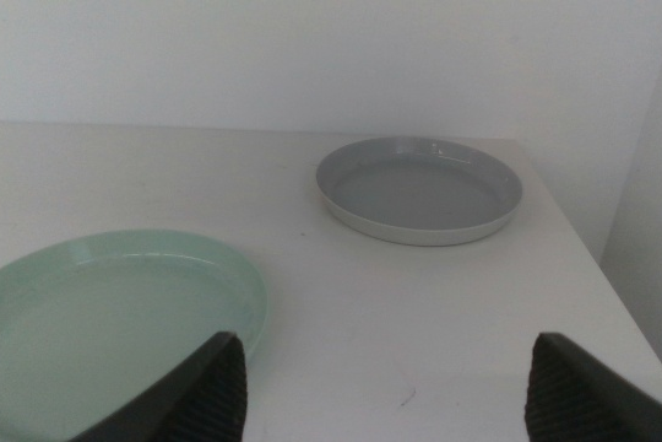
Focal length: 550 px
### Tell me whether the jaws would still fall short of the green bowl seen at (106, 321) once pushed 8.4 centimetres along their axis. Answer yes or no.
yes

### How far is it, along the gripper's heading, from the fingertips to the grey-blue bowl seen at (417, 189) in cm?
39.9 centimetres

### lateral delta fingertips to the green bowl seen at (106, 321)
Give it in cm.
16.6 centimetres to the left

### How far laterally do the gripper fingers have to travel to be aligned with the grey-blue bowl seen at (417, 189) in cm?
4.4 centimetres to the right

